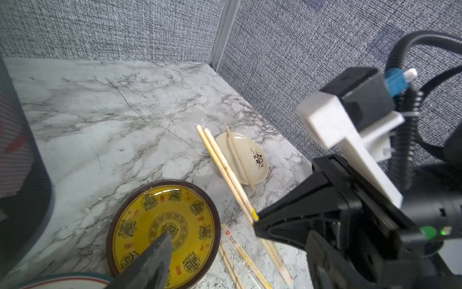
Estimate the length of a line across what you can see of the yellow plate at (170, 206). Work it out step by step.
Real span ≈ 14.6 cm
Opposite edges: (113, 219), (218, 246)
Span in the image = √((218 - 113)² + (246 - 219)²) = 108 px
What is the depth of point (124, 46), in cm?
44.9
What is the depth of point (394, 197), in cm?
10.7
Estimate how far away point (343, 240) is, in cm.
12.5
